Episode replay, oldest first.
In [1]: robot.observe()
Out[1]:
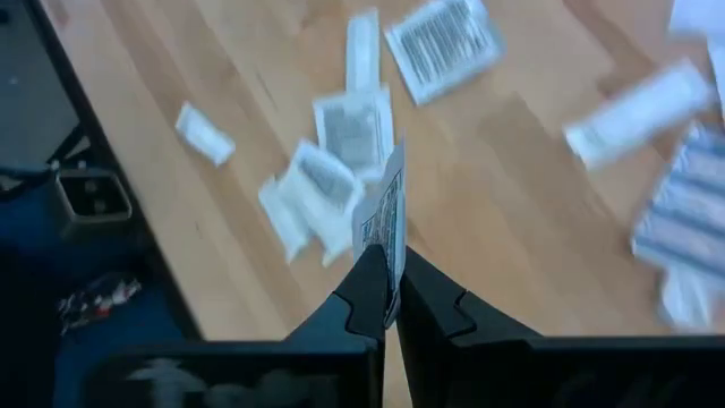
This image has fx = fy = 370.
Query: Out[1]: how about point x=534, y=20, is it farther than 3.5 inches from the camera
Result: yep
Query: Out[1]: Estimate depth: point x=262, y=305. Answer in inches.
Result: about 10.2 inches
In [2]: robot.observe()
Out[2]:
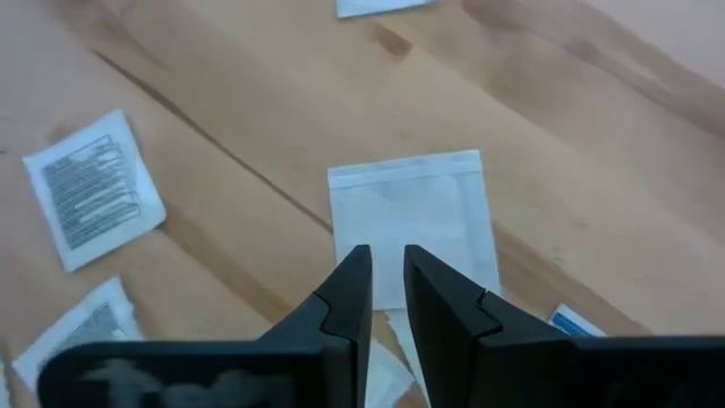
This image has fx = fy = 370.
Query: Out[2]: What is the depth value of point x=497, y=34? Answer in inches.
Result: about 6.2 inches
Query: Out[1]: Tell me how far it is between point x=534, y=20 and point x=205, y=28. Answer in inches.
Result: about 8.9 inches
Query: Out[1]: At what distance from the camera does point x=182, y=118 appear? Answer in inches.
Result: about 11.2 inches
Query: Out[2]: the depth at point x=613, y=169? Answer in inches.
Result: about 5.8 inches
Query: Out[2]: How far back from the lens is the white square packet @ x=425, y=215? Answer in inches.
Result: about 5.9 inches
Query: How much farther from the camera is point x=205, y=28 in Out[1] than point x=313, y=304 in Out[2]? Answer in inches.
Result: 8.1 inches
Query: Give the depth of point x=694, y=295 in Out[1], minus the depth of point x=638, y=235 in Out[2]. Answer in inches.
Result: 1.0 inches
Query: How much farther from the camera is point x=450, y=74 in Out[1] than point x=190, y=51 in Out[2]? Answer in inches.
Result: 1.6 inches
